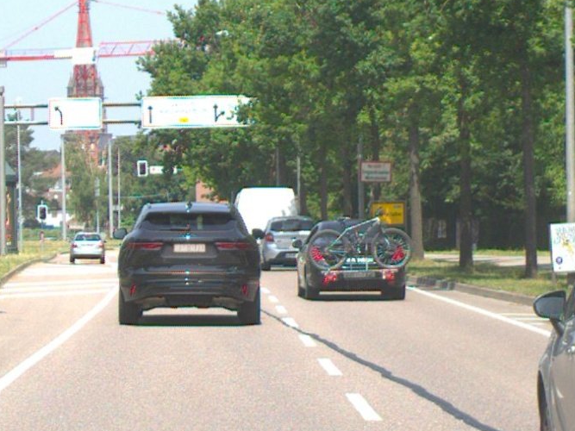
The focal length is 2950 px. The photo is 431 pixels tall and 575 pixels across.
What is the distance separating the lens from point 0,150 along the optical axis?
2771 inches

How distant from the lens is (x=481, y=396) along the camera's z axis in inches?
963

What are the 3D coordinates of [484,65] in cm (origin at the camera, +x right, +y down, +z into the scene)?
(426, -323, 6418)

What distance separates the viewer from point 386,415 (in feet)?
72.1

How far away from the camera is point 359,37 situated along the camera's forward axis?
254ft

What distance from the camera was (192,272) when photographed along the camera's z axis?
126 feet

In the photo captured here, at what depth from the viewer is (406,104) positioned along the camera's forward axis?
79.8 m

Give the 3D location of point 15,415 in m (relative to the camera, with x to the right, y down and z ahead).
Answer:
(-1.99, 1.46, 21.54)

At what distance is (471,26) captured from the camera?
2385 inches

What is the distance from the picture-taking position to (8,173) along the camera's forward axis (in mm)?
70033

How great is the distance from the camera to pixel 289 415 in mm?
21946
